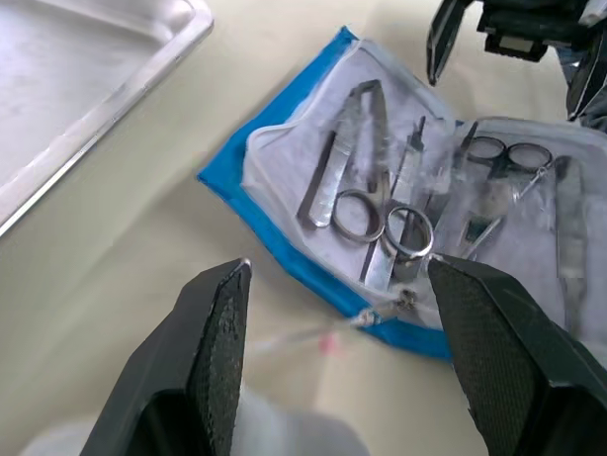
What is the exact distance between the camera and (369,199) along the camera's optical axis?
170mm

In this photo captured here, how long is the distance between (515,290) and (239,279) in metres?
0.056

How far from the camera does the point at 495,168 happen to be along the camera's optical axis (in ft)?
0.651

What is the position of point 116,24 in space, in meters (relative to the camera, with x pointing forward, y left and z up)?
(0.258, 0.126, 0.137)

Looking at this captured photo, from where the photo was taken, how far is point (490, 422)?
0.069m

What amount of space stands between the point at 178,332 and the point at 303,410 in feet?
0.259

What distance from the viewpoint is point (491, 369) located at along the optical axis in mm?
68

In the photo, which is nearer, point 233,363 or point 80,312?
point 233,363

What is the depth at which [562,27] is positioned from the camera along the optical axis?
21.5 centimetres

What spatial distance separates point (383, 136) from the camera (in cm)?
19.3

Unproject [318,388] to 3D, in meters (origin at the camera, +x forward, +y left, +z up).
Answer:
(0.133, -0.005, -0.055)

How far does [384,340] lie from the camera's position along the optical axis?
5.80 inches

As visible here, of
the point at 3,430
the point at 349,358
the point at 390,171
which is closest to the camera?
the point at 3,430

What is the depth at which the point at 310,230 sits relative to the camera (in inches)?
5.95

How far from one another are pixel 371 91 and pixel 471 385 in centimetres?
16.3

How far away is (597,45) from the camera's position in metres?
0.197

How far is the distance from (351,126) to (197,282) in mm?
129

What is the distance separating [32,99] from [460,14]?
25.1 centimetres

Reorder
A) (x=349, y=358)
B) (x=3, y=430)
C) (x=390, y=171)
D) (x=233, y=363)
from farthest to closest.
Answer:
(x=390, y=171), (x=349, y=358), (x=3, y=430), (x=233, y=363)

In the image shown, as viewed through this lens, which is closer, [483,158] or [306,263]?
[306,263]

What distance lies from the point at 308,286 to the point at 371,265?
27mm

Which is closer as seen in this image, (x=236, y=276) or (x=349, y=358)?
(x=236, y=276)

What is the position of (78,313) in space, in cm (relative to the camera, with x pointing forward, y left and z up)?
(13.5, 7.9, -3.0)
